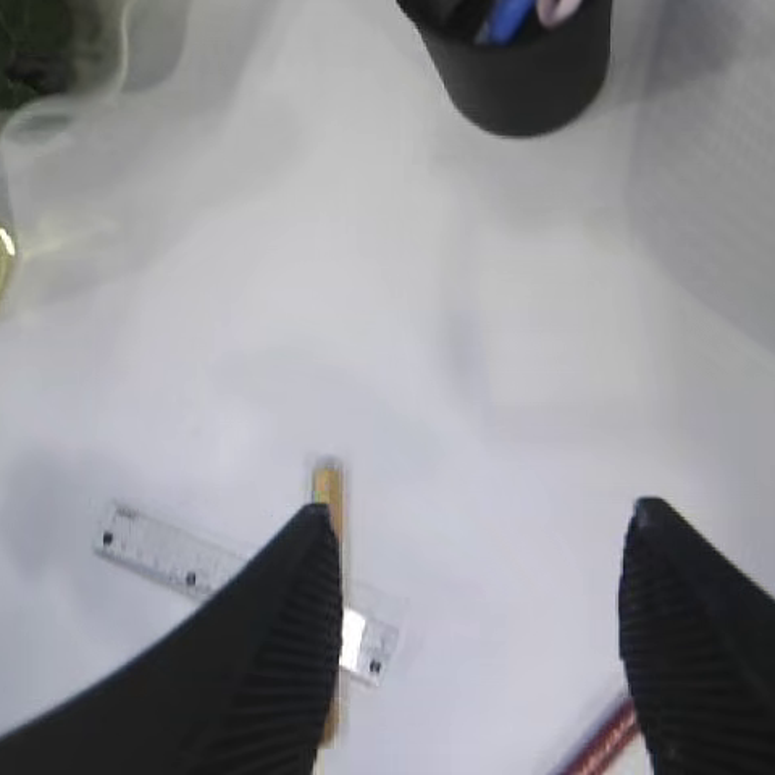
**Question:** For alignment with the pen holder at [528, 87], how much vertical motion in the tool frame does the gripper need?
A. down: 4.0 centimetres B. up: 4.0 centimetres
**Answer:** B.

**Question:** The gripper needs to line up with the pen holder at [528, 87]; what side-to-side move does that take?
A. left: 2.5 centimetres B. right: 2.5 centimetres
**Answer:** B.

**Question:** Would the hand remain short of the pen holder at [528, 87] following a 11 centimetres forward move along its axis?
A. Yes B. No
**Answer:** A.

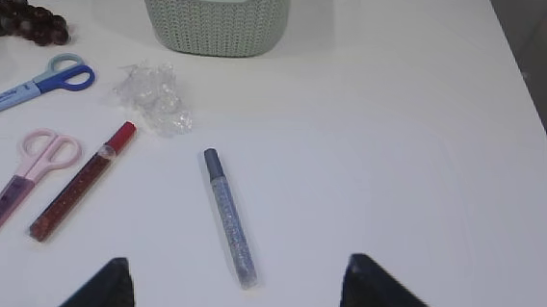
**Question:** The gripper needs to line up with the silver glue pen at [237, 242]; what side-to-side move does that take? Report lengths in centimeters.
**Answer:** Right: 0.4 centimetres.

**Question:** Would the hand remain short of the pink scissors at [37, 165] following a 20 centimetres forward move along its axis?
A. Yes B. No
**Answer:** A.

